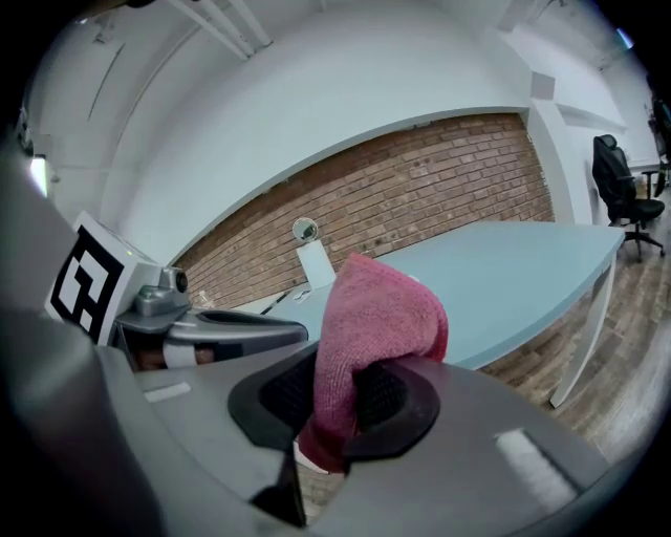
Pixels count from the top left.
- Which has the larger depth value, the point at (x=429, y=219) or the point at (x=287, y=360)?
Options: the point at (x=429, y=219) | the point at (x=287, y=360)
- the point at (x=429, y=219)
- Less than 0.28 m between the lens and the point at (x=430, y=271)?
Options: Yes | No
- No
- If you stretched a string from the point at (x=430, y=271) straight to the point at (x=199, y=193), how long would it be?
Options: 1.485 m | 0.868 m | 0.507 m
- 1.485 m
- Looking at this photo, what's the depth of the point at (x=259, y=293)?
Options: 4.825 m | 2.315 m | 10.055 m | 1.111 m
- 1.111 m
- Which sits further from the lens, the point at (x=199, y=193) or the point at (x=398, y=336)?
Options: the point at (x=199, y=193) | the point at (x=398, y=336)
- the point at (x=199, y=193)
- I want to know how far the point at (x=415, y=241) is from the camera.
Options: 0.852 m | 1.728 m
- 0.852 m
- I'm wondering how far the point at (x=259, y=293) is from the point at (x=415, y=241).
Options: 0.338 m | 1.118 m | 0.615 m
- 1.118 m
